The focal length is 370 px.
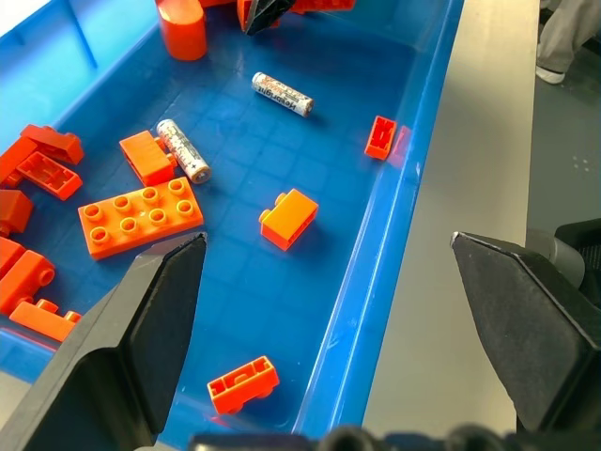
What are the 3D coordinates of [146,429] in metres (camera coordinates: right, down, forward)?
(-0.029, 0.038, 0.069)

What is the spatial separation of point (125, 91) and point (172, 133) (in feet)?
0.196

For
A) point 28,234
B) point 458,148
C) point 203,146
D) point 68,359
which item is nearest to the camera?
point 68,359

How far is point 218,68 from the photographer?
0.880ft

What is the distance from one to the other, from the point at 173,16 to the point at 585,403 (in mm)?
283

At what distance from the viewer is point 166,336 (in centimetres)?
7.4

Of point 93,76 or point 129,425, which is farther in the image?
point 93,76

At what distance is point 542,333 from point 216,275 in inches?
6.11

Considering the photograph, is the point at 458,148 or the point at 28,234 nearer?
the point at 28,234

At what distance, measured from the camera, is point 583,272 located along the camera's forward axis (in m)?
0.369

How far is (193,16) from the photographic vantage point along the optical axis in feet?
0.812

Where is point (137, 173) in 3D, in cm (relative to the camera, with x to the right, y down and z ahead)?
(-9.3, -3.0, 20.9)

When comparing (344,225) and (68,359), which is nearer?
(68,359)

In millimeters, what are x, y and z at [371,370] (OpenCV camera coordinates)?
(26, 52, 134)

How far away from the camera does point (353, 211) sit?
22.6 centimetres

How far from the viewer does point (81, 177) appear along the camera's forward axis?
0.210m

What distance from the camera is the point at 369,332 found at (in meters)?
0.140

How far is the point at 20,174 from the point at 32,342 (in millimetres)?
117

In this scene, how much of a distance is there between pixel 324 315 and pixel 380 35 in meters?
0.250

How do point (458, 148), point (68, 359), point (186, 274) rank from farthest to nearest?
1. point (458, 148)
2. point (186, 274)
3. point (68, 359)

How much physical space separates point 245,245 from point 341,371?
0.093m

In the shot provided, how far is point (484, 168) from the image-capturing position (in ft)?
0.873

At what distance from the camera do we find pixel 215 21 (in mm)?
291
